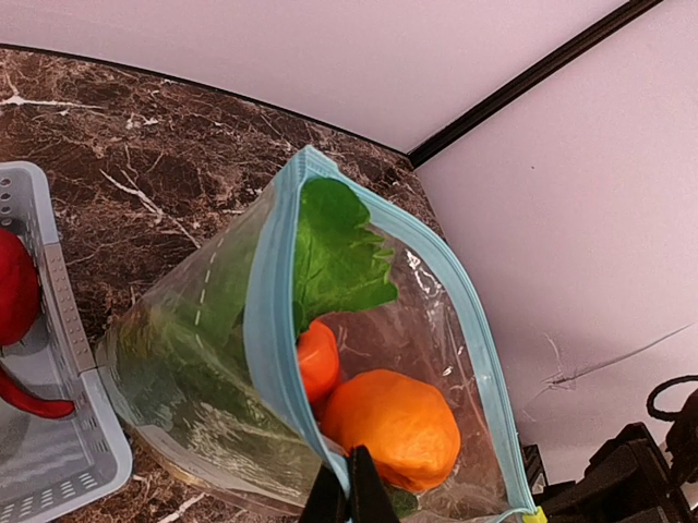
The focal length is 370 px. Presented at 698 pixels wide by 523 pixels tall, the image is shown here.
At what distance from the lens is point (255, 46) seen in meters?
0.46

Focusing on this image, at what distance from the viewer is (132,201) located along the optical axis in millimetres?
318

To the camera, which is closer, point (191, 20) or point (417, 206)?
point (191, 20)

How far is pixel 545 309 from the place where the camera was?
0.68 metres

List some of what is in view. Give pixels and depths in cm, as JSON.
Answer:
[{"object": "green leafy cabbage", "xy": [333, 256], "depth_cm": 14.4}]

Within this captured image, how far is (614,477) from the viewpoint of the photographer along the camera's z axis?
15.2cm

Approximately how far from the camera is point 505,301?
29.22 inches

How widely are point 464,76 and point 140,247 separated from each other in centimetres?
65.6

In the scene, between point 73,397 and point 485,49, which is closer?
point 73,397

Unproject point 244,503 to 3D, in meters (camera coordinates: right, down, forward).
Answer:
(-0.078, 0.197, 0.256)

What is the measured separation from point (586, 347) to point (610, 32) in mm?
663

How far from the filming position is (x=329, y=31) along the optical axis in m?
0.47

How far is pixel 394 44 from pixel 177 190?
0.42 meters

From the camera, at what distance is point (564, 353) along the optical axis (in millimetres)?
647

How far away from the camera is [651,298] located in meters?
0.53

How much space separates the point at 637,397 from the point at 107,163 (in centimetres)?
90.7

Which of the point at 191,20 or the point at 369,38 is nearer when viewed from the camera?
the point at 191,20

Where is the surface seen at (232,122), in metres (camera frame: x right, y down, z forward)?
(-0.144, -0.189, 0.465)
